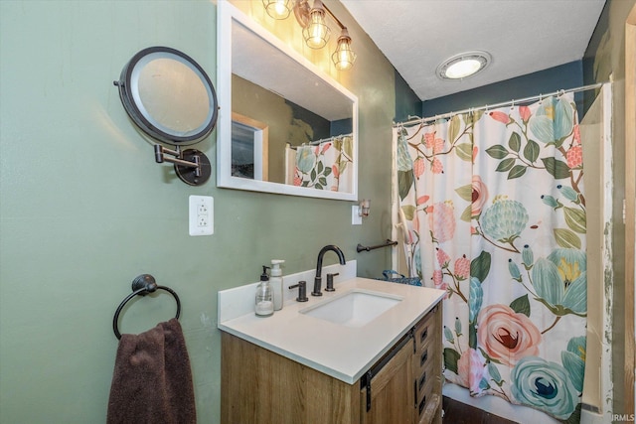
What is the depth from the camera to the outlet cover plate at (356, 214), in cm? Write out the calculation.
Edges: (356, 205), (356, 225)
Actual size across the view ≈ 11.9 cm
Size in pixels = 225 - 205 = 20 px
Focal length ≈ 270 px
Distance = focal length × actual size / size in pixels = 270 × 11.9 / 20 = 160.7 cm
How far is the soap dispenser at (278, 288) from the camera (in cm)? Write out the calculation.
Edges: (277, 259), (275, 311)
Actual size across the view ≈ 19.4 cm
Size in pixels = √((277 - 275)² + (311 - 259)²) = 52 px
Distance = focal length × actual size / size in pixels = 270 × 19.4 / 52 = 100.7 cm
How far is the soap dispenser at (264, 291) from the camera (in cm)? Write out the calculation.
Edges: (264, 265), (264, 317)
Actual size across the view ≈ 18.4 cm
Size in pixels = 317 - 265 = 52 px
Distance = focal length × actual size / size in pixels = 270 × 18.4 / 52 = 95.5 cm
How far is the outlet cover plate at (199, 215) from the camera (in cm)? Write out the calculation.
Edges: (201, 195), (201, 236)
Actual size across the view ≈ 12.7 cm
Size in pixels = 236 - 195 = 41 px
Distance = focal length × actual size / size in pixels = 270 × 12.7 / 41 = 83.6 cm
